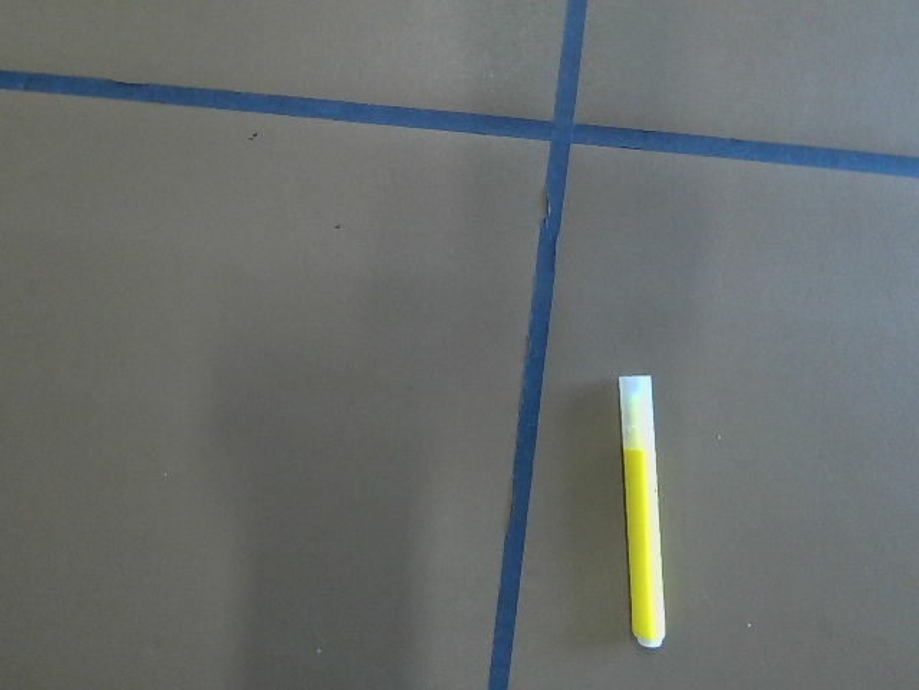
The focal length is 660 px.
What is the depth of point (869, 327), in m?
0.333
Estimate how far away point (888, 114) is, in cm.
33.4
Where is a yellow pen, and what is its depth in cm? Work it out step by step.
Location: (636, 406)
Endpoints: (634, 375), (649, 647)
Size in pixels = √((649 - 634)² + (647 - 375)²) = 272 px
Physical size ≈ 13.5 cm
Depth = focal length · physical size / size in pixels = 660 · 13.5 / 272 = 32.8 cm
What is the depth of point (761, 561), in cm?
33.3
